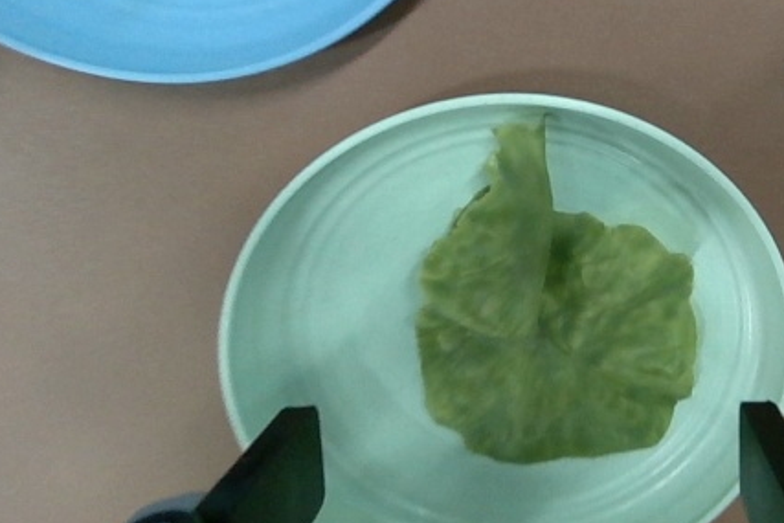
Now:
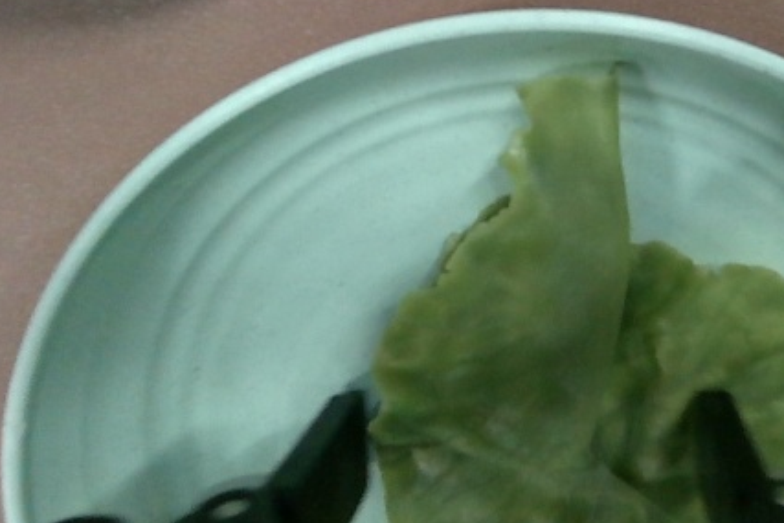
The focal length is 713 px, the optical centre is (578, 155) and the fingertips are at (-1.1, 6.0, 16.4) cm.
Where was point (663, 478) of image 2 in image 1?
[584, 349]
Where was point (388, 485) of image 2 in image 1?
[423, 357]
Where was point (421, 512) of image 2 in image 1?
[442, 373]
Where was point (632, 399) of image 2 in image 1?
[568, 303]
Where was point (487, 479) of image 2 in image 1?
[481, 351]
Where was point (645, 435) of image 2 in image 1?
[574, 324]
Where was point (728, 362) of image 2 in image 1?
[621, 280]
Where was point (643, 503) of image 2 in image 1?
[573, 364]
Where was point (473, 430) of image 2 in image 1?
[473, 313]
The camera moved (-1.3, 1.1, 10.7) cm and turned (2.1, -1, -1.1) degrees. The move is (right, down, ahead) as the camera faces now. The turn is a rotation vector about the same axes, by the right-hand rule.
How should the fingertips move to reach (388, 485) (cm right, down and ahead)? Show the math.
Same point in image 1: (423, 357)
Lens distortion: small
Corrected for the turn = (423, 357) rotated by (-2.1, 1, 1.1) degrees = (430, 382)
Shift in y = 382 - 485 = -103 px
Pixels from centre = 382 - 155 = 227 px
Depth = (focal length * move down - pixels from centre * move ahead) / shift = (713 * 1.1 - 227 * 10.7) / (-103) = (784.3 - 2428.9) / (-103) = -1644.6 / (-103) = 16.0 cm
Right of the camera = (x - centre x) * depth / focal length = (388 - 578) * 16.0 / 713 = -4.3 cm
Down from the camera = (y - centre y) * depth / focal length = (485 - 155) * 16.0 / 713 = 7.4 cm
Offset = (right, down, depth) - fingertips = (-4.3, 7.4, 16.0) - (-1.1, 6.0, 16.4) = (-3.2, 1.4, -0.4) cm
Would closing now pinch that exact spot? maybe
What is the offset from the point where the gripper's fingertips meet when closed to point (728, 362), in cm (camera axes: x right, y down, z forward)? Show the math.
Same point in image 1: (621, 280)
Lens distortion: small
Corrected for the turn = (621, 280) rotated by (-2.1, 1, 1.1) degrees = (631, 308)
Shift in x = 631 - 728 = -97 px
Pixels from centre = 631 - 578 = 53 px
Depth = (focal length * move right - pixels from centre * move ahead) / shift = (713 * (-1.3) - 53 * 10.7) / (-97) = (-926.9 - 567.1) / (-97) = -1494 / (-97) = 15.4 cm
Right of the camera = (x - centre x) * depth / focal length = (728 - 578) * 15.4 / 713 = 3.2 cm
Down from the camera = (y - centre y) * depth / focal length = (362 - 155) * 15.4 / 713 = 4.5 cm
Offset = (right, down, depth) - fingertips = (3.2, 4.5, 15.4) - (-1.1, 6.0, 16.4) = (4.3, -1.5, -1.0) cm
Would closing now pinch that exact spot? maybe
